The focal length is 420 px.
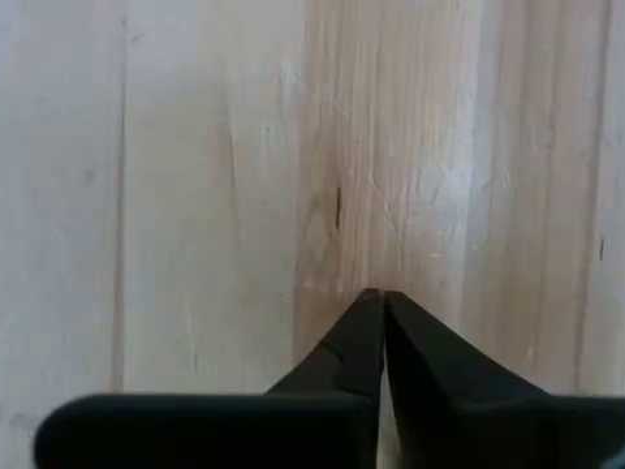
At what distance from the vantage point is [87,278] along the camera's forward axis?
95mm

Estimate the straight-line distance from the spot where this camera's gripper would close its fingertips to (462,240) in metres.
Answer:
0.029

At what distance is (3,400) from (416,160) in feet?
0.345

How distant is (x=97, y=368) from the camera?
97mm

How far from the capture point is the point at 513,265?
9.0 cm

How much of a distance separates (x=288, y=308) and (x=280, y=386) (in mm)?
33

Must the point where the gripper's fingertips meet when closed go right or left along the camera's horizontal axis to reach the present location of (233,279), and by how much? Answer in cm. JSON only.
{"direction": "left", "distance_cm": 3.5}

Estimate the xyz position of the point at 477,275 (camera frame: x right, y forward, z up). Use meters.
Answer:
(0.036, 0.091, -0.009)

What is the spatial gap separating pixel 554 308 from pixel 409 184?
43 millimetres

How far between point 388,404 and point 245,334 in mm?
36

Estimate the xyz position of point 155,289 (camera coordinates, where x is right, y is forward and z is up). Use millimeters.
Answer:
(-34, 95, -12)

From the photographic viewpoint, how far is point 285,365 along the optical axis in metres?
0.095

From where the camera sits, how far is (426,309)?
0.304ft

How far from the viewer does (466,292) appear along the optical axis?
0.300 feet

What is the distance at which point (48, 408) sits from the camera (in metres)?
0.098

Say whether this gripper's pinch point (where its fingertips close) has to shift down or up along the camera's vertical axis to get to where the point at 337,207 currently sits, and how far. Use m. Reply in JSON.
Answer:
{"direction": "up", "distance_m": 0.025}

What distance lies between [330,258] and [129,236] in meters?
0.043

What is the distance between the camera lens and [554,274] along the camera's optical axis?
0.294 ft

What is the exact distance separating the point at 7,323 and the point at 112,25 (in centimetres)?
6.7

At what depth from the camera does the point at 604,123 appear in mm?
85

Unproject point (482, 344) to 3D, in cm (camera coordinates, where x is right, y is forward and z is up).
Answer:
(3.9, 9.3, -2.5)

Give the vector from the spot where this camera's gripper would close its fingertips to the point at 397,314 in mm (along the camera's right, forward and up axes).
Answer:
(0, -20, 2)
